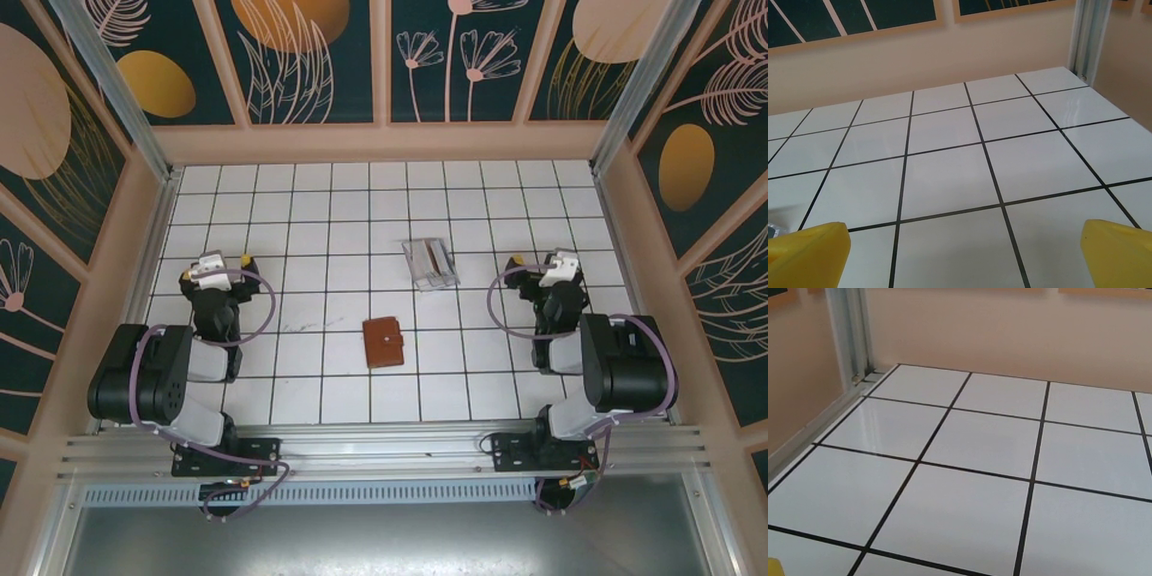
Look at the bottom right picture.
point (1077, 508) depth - 280 millimetres
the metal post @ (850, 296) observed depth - 477 millimetres
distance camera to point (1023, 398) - 431 millimetres
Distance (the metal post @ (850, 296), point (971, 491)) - 318 millimetres
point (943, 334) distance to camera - 498 millimetres
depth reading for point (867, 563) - 238 millimetres
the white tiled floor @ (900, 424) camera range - 383 millimetres
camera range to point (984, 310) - 468 millimetres
